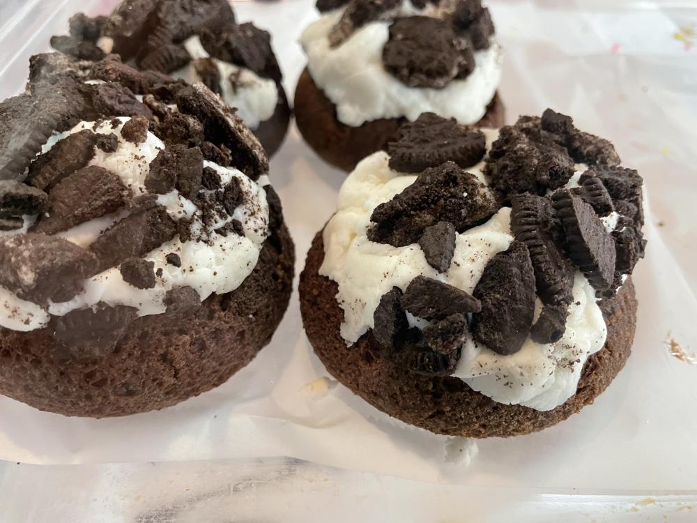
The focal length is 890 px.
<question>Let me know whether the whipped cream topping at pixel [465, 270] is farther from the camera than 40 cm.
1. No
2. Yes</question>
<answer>1. No</answer>
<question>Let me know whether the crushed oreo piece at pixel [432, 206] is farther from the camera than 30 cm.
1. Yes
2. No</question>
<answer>2. No</answer>
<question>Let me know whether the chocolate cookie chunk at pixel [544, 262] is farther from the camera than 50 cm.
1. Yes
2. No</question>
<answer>2. No</answer>
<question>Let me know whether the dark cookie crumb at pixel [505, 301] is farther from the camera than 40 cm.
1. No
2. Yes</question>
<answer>1. No</answer>
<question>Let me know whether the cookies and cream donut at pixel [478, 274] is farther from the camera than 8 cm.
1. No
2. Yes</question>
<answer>2. Yes</answer>
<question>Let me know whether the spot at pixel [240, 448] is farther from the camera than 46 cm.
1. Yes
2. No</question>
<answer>2. No</answer>
